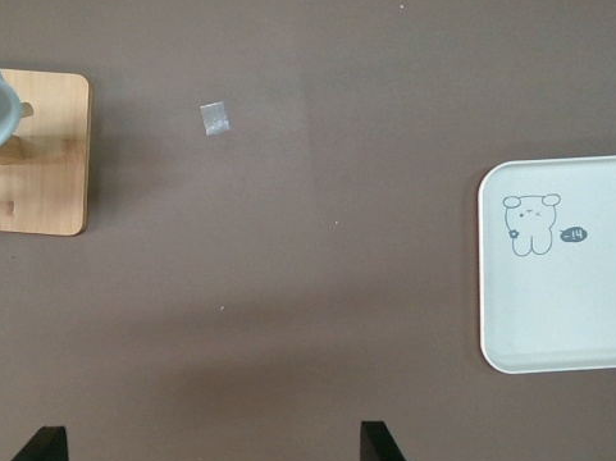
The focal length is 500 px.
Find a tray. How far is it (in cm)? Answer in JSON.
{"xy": [565, 223], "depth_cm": 51.4}
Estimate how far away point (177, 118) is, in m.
0.504
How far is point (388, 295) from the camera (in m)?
0.520
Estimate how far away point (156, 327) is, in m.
0.521
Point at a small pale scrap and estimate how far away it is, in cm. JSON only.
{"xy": [214, 117], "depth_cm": 50.4}
